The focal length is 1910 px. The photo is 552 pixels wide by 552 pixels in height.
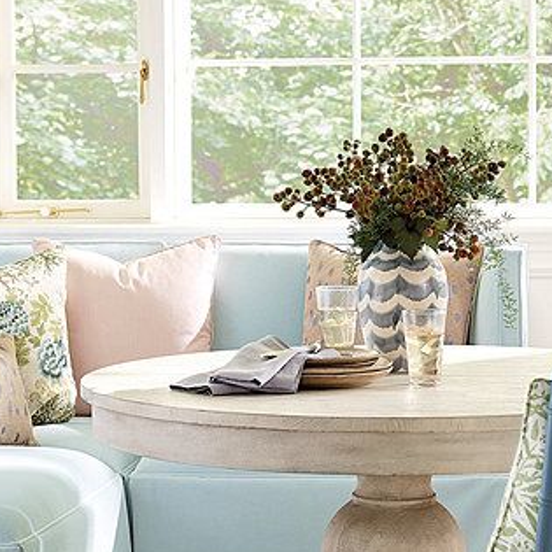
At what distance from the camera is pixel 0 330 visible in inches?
181

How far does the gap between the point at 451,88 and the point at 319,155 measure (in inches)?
16.6

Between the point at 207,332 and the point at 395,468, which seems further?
the point at 207,332

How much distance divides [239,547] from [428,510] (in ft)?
3.37

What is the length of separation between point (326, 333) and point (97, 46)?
7.16 ft

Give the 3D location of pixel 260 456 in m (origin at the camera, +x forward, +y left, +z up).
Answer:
(3.06, 0.03, -0.29)

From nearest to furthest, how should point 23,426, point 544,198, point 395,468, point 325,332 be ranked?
1. point 395,468
2. point 325,332
3. point 23,426
4. point 544,198

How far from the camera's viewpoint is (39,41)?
5591mm

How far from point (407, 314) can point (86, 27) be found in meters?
2.38

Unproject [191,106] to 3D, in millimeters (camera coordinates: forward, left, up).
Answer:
(5605, 246, 495)

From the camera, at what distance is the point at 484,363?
375 cm

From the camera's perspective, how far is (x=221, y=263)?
5096 millimetres

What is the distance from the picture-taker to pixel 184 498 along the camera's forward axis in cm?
449

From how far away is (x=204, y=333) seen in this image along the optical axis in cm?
497

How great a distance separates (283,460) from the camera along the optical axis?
120 inches

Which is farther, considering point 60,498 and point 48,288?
point 48,288

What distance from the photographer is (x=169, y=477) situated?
4.50 m

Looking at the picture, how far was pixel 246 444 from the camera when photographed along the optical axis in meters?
3.07

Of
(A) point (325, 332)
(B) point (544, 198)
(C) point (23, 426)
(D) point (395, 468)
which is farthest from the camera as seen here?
(B) point (544, 198)

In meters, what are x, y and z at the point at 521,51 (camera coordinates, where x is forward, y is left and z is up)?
(5.50, -0.70, 0.64)

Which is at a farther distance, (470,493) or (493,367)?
(470,493)

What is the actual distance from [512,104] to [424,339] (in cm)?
221

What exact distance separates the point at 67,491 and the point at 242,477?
1.93 ft
